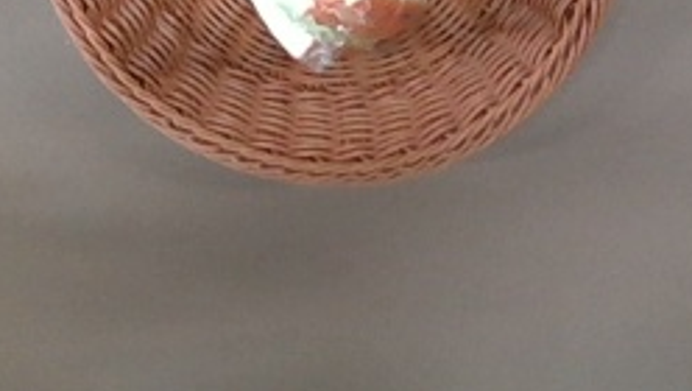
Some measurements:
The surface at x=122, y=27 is 3.8 centimetres above the tabletop.
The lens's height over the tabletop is 57.7 centimetres.
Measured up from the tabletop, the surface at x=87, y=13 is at 5.2 centimetres.
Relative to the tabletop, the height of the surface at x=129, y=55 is 4.4 centimetres.
